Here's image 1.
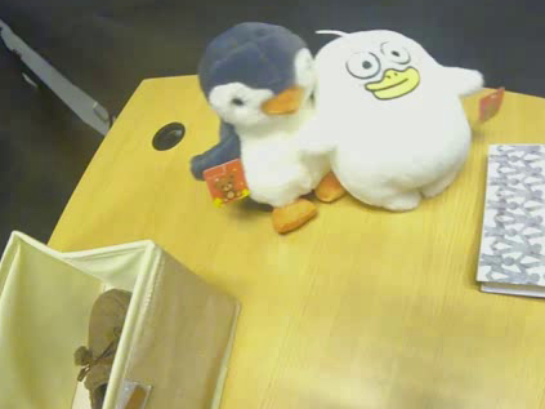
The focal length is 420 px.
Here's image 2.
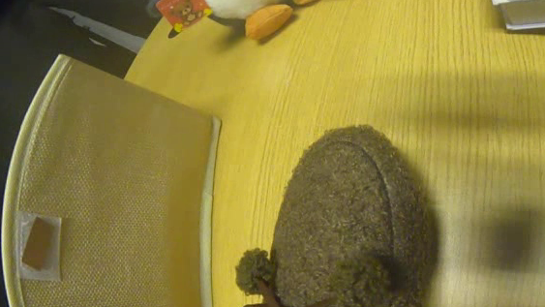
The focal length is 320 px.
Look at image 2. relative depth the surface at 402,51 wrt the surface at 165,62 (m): -0.249
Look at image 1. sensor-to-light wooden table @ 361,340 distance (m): 0.375
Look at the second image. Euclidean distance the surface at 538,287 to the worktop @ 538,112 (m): 0.120
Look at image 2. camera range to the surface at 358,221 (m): 0.117
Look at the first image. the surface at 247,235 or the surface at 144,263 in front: surface at 144,263
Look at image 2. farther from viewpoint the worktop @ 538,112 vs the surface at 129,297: surface at 129,297
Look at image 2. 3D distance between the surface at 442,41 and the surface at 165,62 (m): 0.396
